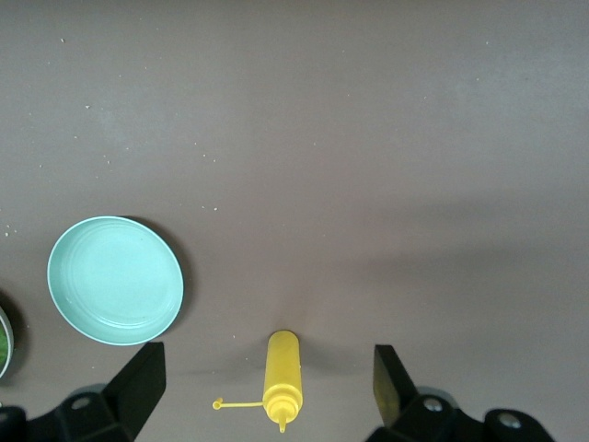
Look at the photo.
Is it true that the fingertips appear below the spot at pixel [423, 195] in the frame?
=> Yes.
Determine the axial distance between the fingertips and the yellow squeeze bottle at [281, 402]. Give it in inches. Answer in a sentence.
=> I'd say 8.9in.
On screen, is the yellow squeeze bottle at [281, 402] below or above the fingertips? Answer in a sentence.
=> In the photo, the yellow squeeze bottle at [281, 402] is below the fingertips.
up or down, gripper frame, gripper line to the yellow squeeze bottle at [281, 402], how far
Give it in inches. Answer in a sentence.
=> Offset is 6.9in down.
